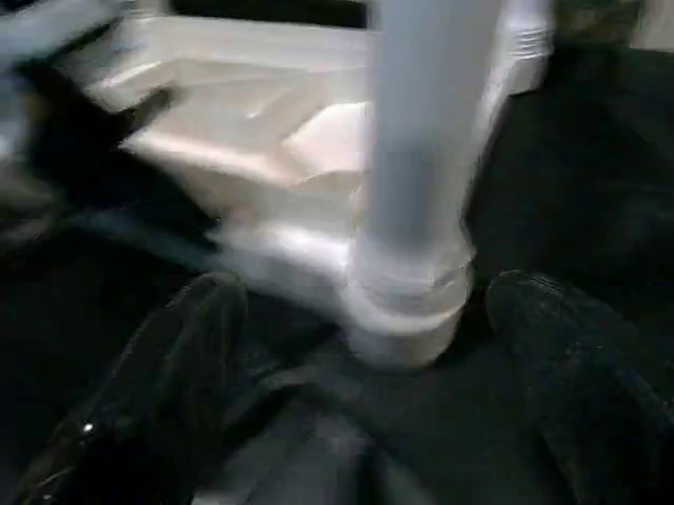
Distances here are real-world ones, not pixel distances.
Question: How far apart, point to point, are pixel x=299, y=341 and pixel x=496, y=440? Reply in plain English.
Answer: approx 105 mm

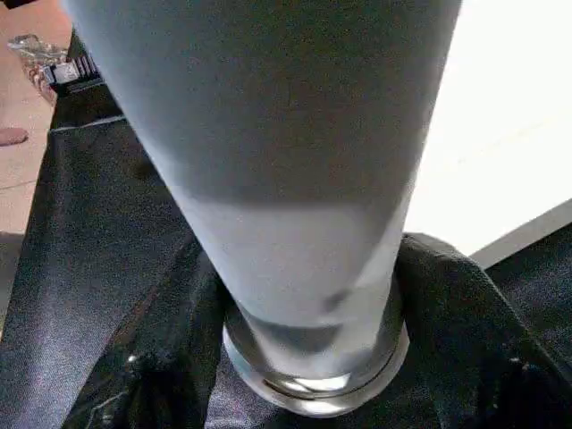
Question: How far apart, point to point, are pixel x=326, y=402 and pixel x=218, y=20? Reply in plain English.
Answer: approx 103 mm

